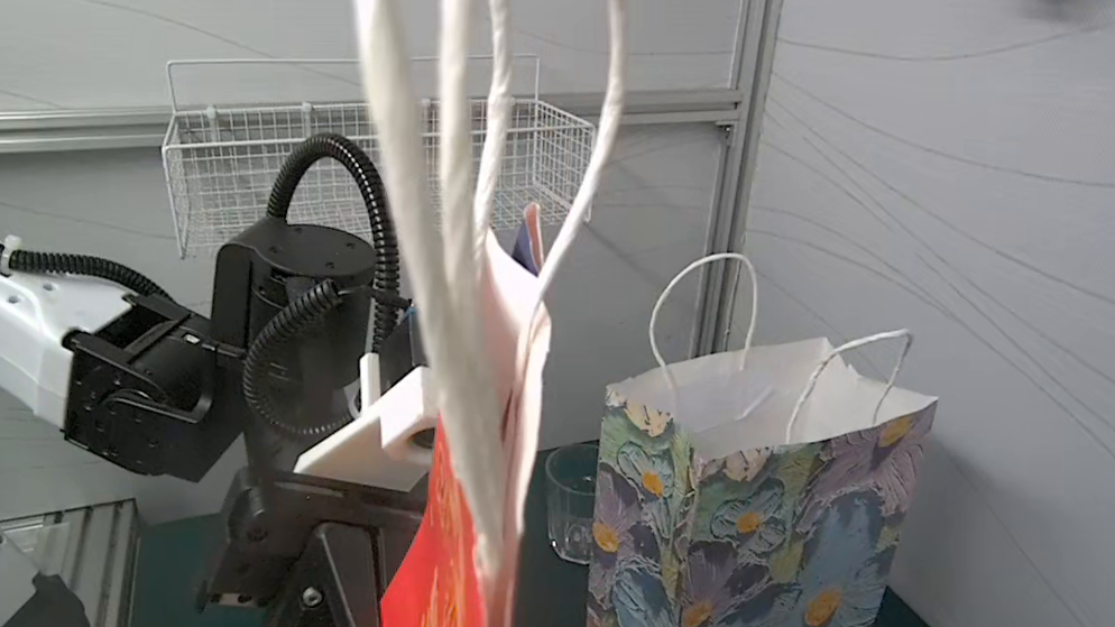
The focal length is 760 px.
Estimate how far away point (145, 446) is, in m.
0.372
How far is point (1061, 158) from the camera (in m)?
0.585
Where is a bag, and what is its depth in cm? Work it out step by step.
Pixel: (752, 409)
Edge pixels: (597, 481), (890, 566)
Apparent size = sqrt((890 - 597)^2 + (566 - 481)^2) = 305 px
Actual size ≈ 24.1 cm
Depth = focal length * actual size / apparent size = 760 * 24.1 / 305 = 60.1 cm
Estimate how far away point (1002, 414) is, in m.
0.661
